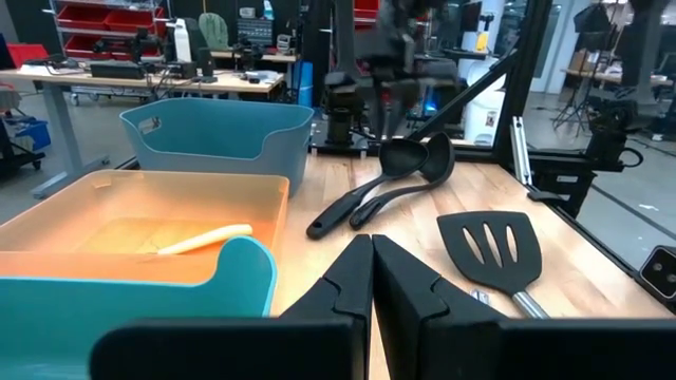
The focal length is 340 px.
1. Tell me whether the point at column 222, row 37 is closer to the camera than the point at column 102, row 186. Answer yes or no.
No.
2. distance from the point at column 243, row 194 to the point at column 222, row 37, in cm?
357.1 centimetres.
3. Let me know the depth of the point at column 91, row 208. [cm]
44.1 centimetres.
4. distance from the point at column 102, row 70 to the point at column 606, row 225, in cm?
351.3 centimetres.
